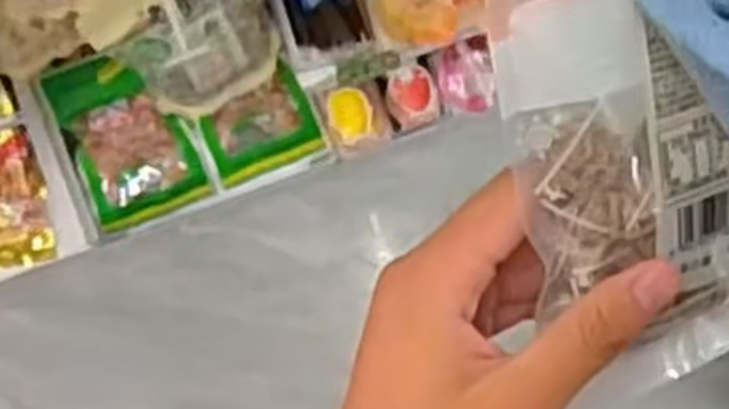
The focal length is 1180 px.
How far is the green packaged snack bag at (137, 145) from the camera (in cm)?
141.8
